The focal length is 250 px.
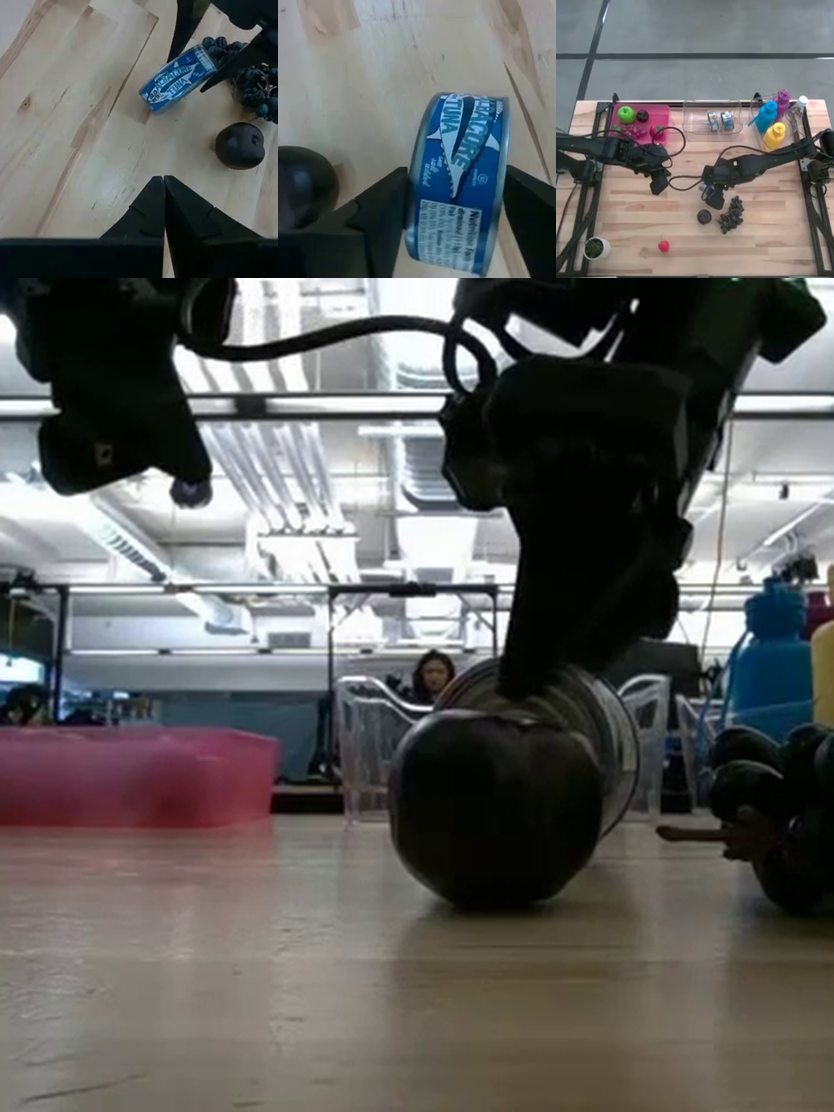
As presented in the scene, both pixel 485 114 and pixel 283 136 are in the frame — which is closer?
pixel 485 114

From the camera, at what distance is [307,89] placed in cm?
19.6

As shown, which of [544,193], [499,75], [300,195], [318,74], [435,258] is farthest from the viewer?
[318,74]

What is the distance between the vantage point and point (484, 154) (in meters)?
0.086

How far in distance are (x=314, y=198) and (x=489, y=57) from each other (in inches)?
5.59

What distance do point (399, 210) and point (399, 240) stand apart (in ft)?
0.040

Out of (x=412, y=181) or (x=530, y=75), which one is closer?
(x=412, y=181)

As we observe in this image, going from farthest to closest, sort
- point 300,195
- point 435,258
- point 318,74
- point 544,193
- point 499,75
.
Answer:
point 318,74
point 499,75
point 300,195
point 435,258
point 544,193

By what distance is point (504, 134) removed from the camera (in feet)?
0.292

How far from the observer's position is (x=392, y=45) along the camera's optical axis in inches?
7.24

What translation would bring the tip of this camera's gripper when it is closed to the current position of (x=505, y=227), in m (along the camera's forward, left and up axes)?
(0.052, -0.039, -0.040)

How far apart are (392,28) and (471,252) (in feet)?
0.521

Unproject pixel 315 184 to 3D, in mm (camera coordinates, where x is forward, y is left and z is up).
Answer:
(152, 59, -26)

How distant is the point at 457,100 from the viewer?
10.3cm

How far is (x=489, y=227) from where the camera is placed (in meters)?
0.085

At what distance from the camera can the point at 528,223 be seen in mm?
83

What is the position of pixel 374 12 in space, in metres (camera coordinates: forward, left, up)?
(0.188, 0.031, 0.094)

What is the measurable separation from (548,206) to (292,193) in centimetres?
13.0

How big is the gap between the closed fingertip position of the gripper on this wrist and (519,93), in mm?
88

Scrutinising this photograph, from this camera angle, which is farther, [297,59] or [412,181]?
[297,59]

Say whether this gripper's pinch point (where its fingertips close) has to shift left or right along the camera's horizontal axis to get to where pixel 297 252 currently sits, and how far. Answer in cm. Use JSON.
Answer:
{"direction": "left", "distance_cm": 3.5}

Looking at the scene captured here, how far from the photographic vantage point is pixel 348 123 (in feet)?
0.616

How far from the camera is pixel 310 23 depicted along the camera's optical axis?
0.199 metres

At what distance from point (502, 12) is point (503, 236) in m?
0.151

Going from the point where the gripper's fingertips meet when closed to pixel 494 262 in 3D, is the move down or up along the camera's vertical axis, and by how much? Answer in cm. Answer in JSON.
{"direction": "down", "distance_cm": 6.3}

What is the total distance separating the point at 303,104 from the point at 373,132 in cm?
6.0

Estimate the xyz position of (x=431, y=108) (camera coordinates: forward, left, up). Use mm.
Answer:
(102, -6, 12)
